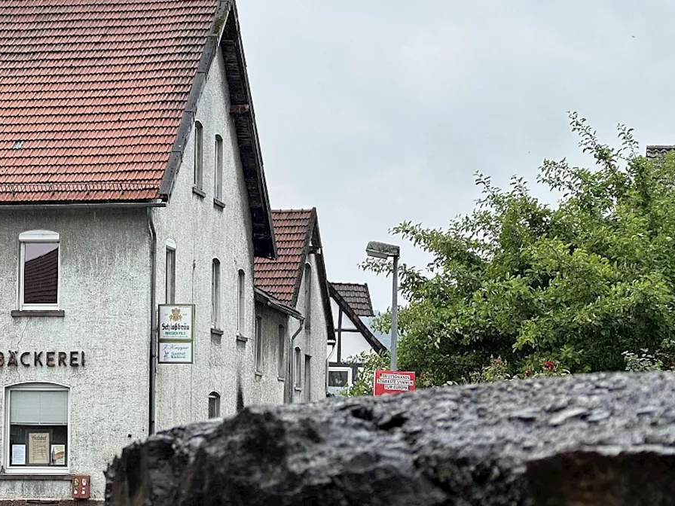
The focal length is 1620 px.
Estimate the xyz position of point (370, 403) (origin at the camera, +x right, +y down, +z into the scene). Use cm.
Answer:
(10, 44, 472)

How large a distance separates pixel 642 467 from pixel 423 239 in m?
25.9

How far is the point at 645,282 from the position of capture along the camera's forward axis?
2358 centimetres

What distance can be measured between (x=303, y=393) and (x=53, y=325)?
756 inches

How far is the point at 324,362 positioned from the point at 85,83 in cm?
2045

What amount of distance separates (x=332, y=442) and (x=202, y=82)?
2402cm

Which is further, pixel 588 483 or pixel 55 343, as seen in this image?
pixel 55 343

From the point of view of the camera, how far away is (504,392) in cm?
478

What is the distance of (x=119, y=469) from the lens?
560 centimetres

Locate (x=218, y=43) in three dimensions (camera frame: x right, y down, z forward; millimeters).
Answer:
(-2176, -3850, 29694)

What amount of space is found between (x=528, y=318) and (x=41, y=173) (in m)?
8.24

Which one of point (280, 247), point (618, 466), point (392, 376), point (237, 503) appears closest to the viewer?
point (618, 466)

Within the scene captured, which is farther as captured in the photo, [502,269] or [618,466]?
[502,269]

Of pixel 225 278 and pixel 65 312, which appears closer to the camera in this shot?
pixel 65 312

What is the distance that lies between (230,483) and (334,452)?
38cm

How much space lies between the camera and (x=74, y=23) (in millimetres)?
30913

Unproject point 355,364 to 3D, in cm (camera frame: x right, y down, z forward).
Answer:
(59, 354, 5177)

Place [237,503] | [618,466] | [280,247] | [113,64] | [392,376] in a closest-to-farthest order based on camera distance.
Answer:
[618,466] < [237,503] < [392,376] < [113,64] < [280,247]

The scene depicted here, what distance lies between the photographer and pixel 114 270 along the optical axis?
2635 centimetres

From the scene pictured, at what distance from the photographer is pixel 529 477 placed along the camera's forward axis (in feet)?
12.3

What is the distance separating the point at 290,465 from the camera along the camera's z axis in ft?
14.2

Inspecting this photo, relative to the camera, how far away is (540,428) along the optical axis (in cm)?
418

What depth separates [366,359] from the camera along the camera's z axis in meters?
32.6
